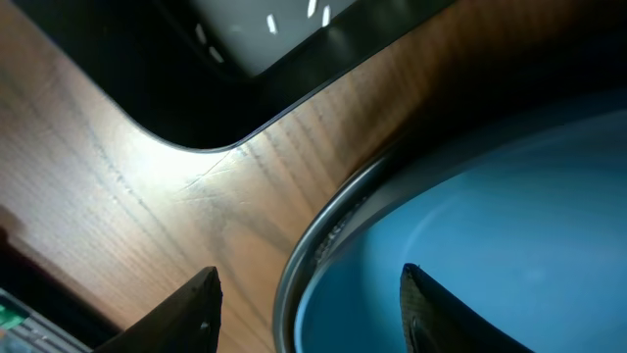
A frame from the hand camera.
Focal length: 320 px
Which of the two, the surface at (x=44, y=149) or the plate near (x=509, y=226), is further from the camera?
The surface at (x=44, y=149), it's more distant.
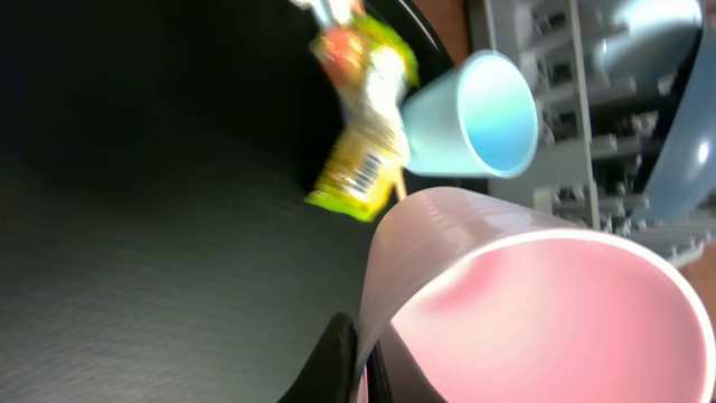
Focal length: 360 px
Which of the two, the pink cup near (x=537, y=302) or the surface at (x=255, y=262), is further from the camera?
The surface at (x=255, y=262), it's more distant.
